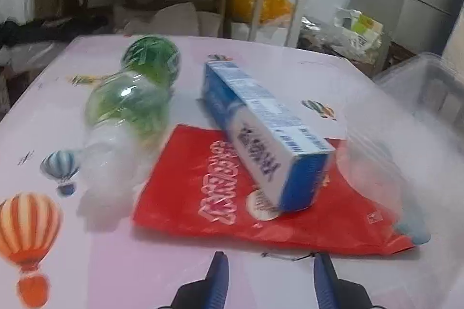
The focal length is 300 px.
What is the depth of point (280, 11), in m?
1.575
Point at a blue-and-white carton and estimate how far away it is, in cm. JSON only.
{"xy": [285, 157], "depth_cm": 17.8}
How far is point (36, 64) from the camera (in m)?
0.724
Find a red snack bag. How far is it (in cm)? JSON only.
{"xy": [199, 190], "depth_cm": 20.1}
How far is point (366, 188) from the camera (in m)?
0.236
